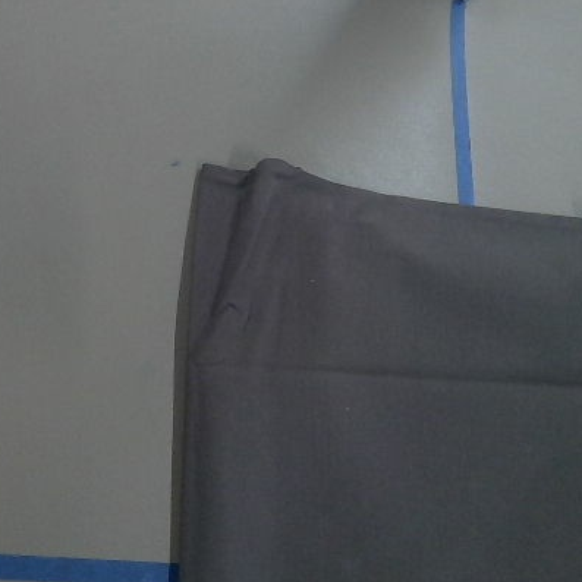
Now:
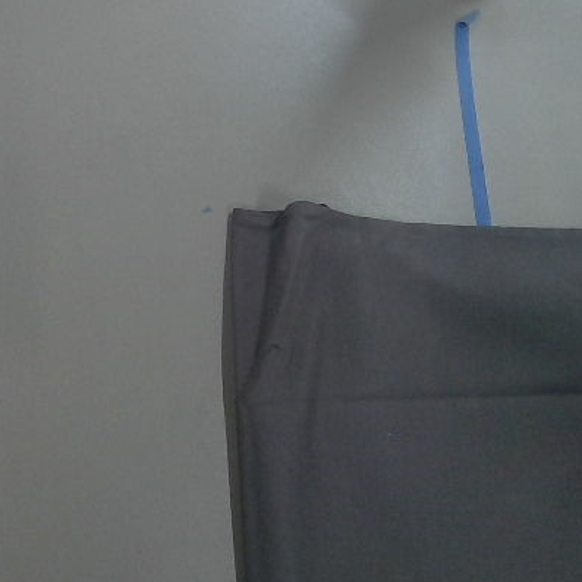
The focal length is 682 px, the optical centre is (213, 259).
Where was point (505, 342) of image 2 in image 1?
[477, 324]
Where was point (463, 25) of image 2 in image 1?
[461, 2]
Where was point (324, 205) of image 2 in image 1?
[299, 168]
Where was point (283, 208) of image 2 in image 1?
[254, 166]
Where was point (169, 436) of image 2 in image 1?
[111, 389]
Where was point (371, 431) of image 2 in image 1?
[327, 403]
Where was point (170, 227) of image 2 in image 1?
[134, 177]
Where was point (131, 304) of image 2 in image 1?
[85, 251]
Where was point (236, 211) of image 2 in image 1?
[205, 167]
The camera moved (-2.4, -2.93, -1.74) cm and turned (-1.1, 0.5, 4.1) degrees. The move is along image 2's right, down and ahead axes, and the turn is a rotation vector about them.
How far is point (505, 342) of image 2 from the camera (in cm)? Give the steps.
In image 1: (477, 324)
Lens distortion: small
With the camera's turn undone = (477, 324) rotated by (1.1, -0.5, -4.1) degrees = (473, 292)
Parallax in y = 292 - 342 = -50 px
Pixels from centre = 292 - 259 = 33 px
Depth = (focal length * move down - pixels from centre * move ahead) / parallax = (682 * (-2.93) - 33 * (-1.74)) / (-50) = (-1998.26 - (-57.42)) / (-50) = -1940.84 / (-50) = 38.8 cm
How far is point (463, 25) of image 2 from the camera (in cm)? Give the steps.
In image 1: (461, 2)
Lens distortion: small
With the camera's turn undone = (461, 2) rotated by (1.1, -0.5, -4.1) degrees = (437, -29)
Parallax in y = -29 - 25 = -54 px
Pixels from centre = -29 - 259 = -288 px
Depth = (focal length * move down - pixels from centre * move ahead) / parallax = (682 * (-2.93) - (-288) * (-1.74)) / (-54) = (-1998.26 - 501.12) / (-54) = -2499.38 / (-54) = 46.3 cm
